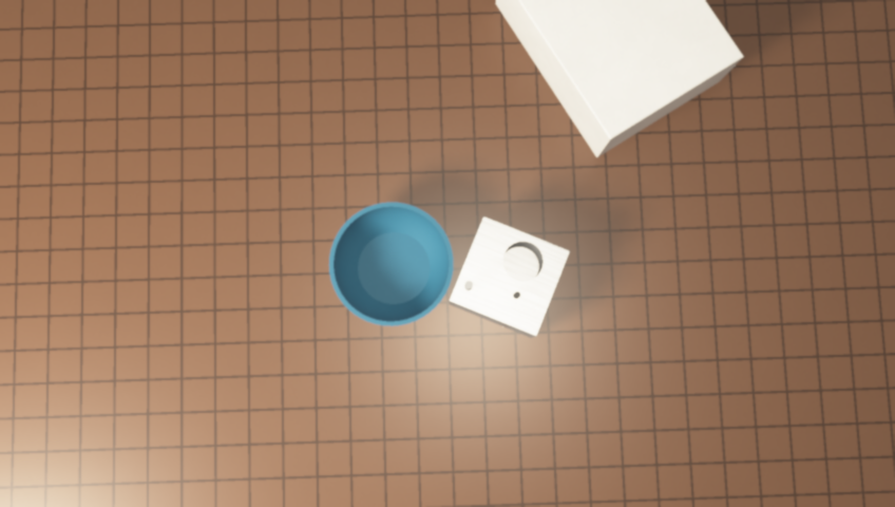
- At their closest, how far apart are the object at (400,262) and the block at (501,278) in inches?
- 0.2 in
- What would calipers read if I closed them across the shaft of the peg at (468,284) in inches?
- 0.3 in
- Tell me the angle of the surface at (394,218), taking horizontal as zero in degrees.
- 62°
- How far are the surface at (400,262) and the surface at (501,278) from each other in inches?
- 3.9 in
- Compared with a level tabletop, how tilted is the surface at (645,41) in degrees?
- 0°
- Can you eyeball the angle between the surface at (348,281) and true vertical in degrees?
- 32°
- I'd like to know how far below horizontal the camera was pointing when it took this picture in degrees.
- 83°
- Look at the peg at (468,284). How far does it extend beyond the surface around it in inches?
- 0.8 in
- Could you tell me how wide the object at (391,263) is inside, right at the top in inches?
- 3.8 in
